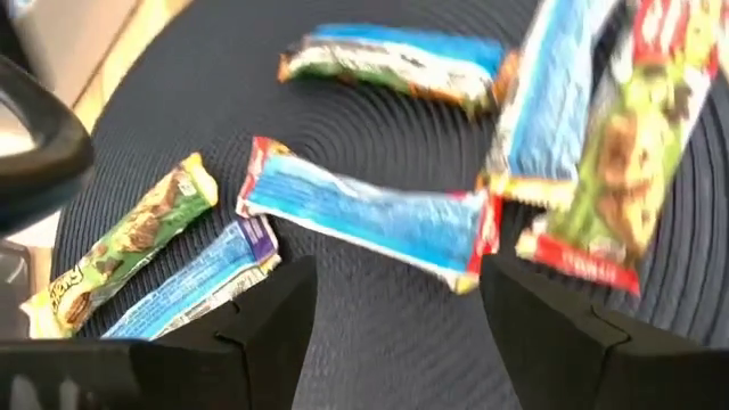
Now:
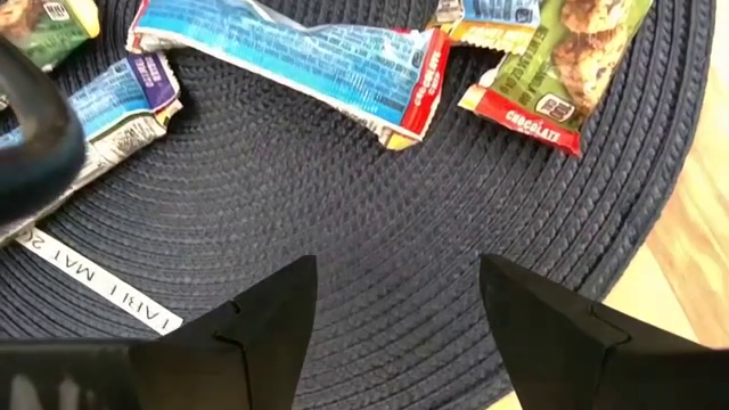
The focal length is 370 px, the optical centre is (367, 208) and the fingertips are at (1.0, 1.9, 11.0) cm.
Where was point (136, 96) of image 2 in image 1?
[245, 253]
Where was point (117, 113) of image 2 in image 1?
[232, 269]
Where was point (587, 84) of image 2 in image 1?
[634, 228]
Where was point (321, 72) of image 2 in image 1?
[395, 235]
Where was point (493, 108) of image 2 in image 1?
[549, 253]
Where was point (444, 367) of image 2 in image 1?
out of view
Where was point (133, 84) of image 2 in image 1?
[243, 243]
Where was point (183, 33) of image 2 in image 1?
[285, 210]
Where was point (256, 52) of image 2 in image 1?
[341, 223]
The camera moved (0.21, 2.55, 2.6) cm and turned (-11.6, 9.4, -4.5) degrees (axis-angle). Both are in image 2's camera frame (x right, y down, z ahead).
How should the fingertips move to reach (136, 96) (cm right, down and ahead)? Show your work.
Match in image 1: (245, 253)
Lens distortion: small
With the camera's turn undone = (245, 253) rotated by (11.6, -9.4, 4.5) degrees = (173, 165)
Shift in y = 165 - 96 = 69 px
Pixels from centre = 165 - 208 = -43 px
Depth = (focal length × move down - pixels from centre × move ahead) / shift = (370 × 2.55 - (-43) × 2.6) / 69 = (943.5 - (-111.8)) / 69 = 1055.3 / 69 = 15.3 cm
Right of the camera = (x - centre x) × depth / focal length = (136 - 367) × 15.3 / 370 = -9.6 cm
Down from the camera = (y - centre y) × depth / focal length = (96 - 208) × 15.3 / 370 = -4.6 cm
From the fingertips = (right, down, depth) - fingertips = (-9.6, -4.6, 15.3) - (1.0, 1.9, 11.0) = (-10.6, -6.5, 4.3) cm
Between the fingers? no
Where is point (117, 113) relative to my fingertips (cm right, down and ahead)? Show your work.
Match in image 1: (232, 269)
Lens distortion: small
With the camera's turn undone = (232, 269) rotated by (11.6, -9.4, 4.5) degrees = (158, 181)
Shift in y = 181 - 113 = 68 px
Pixels from centre = 181 - 208 = -27 px
Depth = (focal length × move down - pixels from centre × move ahead) / shift = (370 × 2.55 - (-27) × 2.6) / 68 = (943.5 - (-70.2)) / 68 = 1013.7 / 68 = 14.9 cm
Right of the camera ≈ -10.2 cm
Down from the camera ≈ -3.9 cm
From the fingertips = (right, down, depth) - fingertips = (-10.2, -3.9, 14.9) - (1.0, 1.9, 11.0) = (-11.2, -5.8, 3.9) cm
Between the fingers? no
